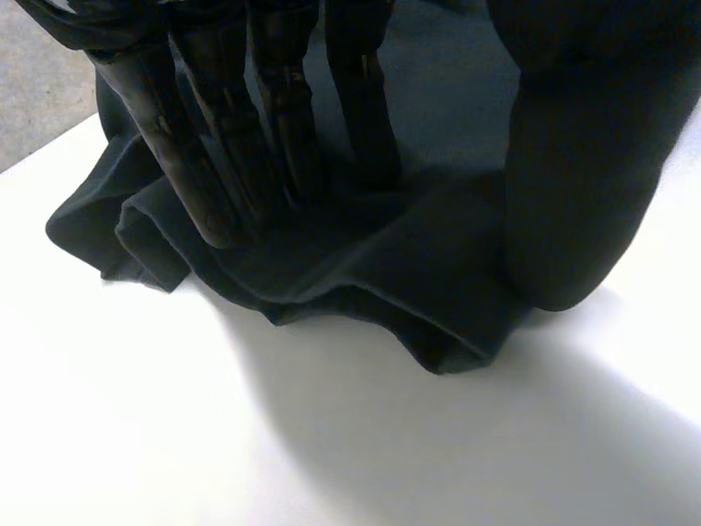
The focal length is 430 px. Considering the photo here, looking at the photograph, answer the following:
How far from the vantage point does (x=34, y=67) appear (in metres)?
0.561

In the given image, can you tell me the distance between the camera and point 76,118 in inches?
23.84

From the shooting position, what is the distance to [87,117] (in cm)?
61.1

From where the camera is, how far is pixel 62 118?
598 mm

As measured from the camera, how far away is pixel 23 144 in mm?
585

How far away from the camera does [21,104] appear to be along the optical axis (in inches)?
22.35
